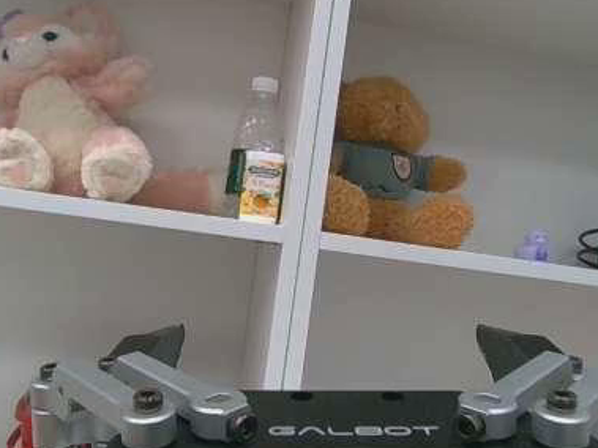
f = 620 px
**Which is the closer of the two, pixel (272,376) or pixel (448,89)?
(A) pixel (272,376)
(B) pixel (448,89)**
(A)

**How far do you reckon pixel (272,376) is from pixel (163,79)?
(A) 28 cm
(B) 113 cm
(C) 45 cm
(D) 71 cm**
(C)

**Distance from pixel (450,85) to pixel (147,291)?
(A) 26 cm
(B) 108 cm
(C) 53 cm
(D) 219 cm**
(C)

**Say the depth of pixel (535,134).
(A) 208 cm
(B) 457 cm
(C) 95 cm**
(C)

**In this picture, how far from the camera is pixel (450,85)?
(A) 92 cm
(B) 55 cm**
(A)

**Pixel (422,283) from pixel (448,89), distance?
(A) 8 cm
(B) 16 cm
(C) 30 cm
(D) 4 cm**
(C)

**What's the depth to pixel (422,283)?
(A) 91 cm
(B) 50 cm**
(A)

**What is the distance between the camera and pixel (147,291)?
(A) 284 cm
(B) 46 cm
(C) 84 cm
(D) 155 cm**
(C)

